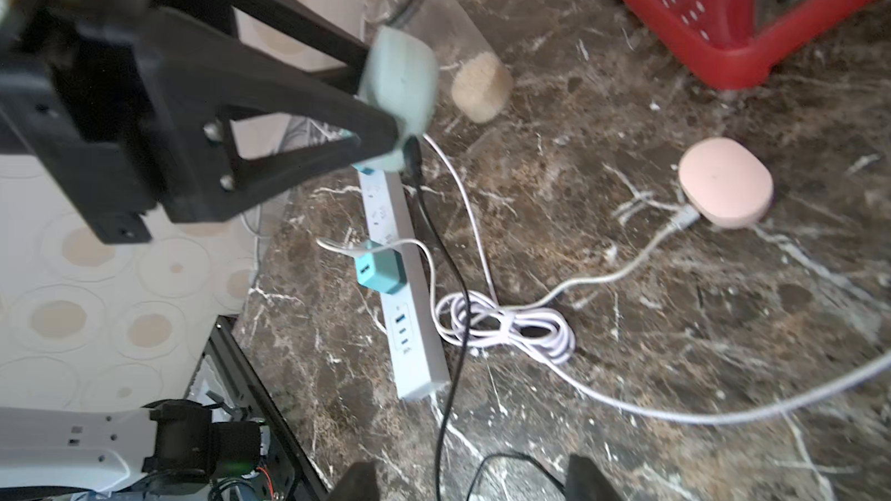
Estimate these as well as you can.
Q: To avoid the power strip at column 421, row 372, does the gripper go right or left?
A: right
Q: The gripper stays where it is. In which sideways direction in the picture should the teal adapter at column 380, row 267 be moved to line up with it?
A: right
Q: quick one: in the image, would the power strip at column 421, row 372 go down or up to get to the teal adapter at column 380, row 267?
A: up
